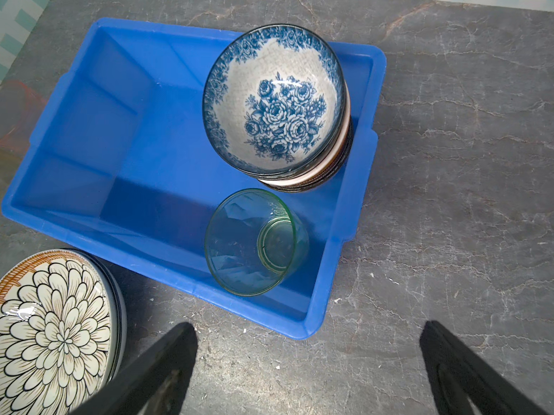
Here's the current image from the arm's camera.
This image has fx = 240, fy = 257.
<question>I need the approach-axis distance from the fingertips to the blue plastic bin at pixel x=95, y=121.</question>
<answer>approximately 26.7 cm</answer>
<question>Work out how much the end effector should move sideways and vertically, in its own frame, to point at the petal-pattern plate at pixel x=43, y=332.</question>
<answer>left 33.8 cm and down 19.0 cm</answer>
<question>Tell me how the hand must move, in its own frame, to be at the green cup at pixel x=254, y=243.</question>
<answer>left 6.2 cm, down 8.0 cm and forward 17.3 cm</answer>
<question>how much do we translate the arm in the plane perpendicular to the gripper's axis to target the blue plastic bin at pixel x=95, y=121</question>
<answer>left 27.7 cm and up 3.6 cm</answer>
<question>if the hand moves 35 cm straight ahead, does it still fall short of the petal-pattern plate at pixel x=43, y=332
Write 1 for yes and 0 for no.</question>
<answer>0</answer>
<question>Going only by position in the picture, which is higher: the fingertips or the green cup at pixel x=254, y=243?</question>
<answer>the green cup at pixel x=254, y=243</answer>
